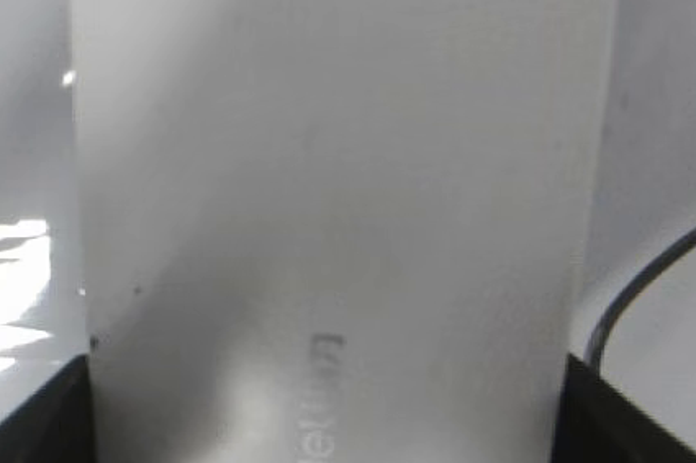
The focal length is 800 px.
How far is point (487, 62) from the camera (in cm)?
8.9
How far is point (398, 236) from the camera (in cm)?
9.3
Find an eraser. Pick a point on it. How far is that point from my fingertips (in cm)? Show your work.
Where the fingertips would meet: pixel (317, 405), depth: about 12.1 cm
Eraser: pixel (338, 169), depth: about 9.2 cm
Ahead = object depth - fingertip depth = 9.2 - 12.1 = -2.9 cm
Right of the fingertips: about 0.3 cm
Down from the fingertips: about -3.3 cm
Straight-line distance = sqrt(ahead^2 + right^2 + down^2) = sqrt((-2.9)^2 + 0.3^2 + (-3.3)^2) = 4.4 cm
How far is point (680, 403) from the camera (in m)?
0.161
